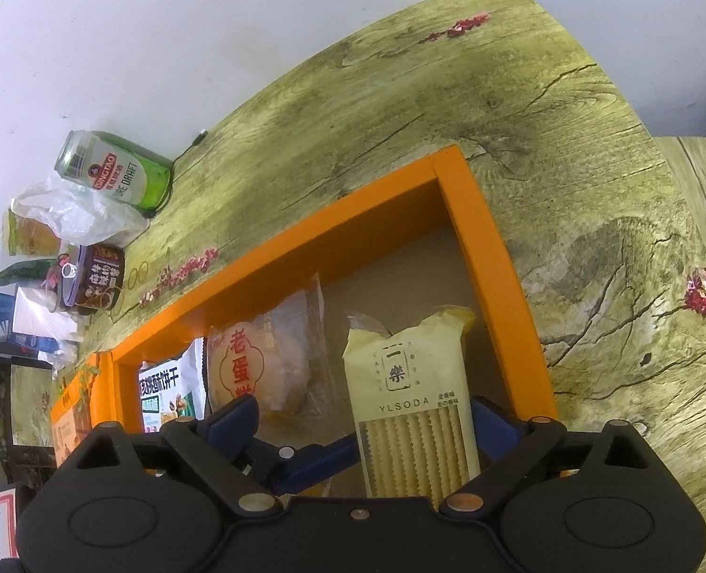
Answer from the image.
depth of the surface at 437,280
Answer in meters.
roughly 0.19 m
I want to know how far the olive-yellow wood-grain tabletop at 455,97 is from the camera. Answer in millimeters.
roughly 220 mm
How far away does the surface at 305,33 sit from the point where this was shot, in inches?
roughly 11 in
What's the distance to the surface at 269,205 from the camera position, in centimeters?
roughly 29 cm
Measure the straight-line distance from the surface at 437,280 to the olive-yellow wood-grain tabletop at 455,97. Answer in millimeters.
roughly 138 mm
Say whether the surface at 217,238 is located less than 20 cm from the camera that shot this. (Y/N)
N
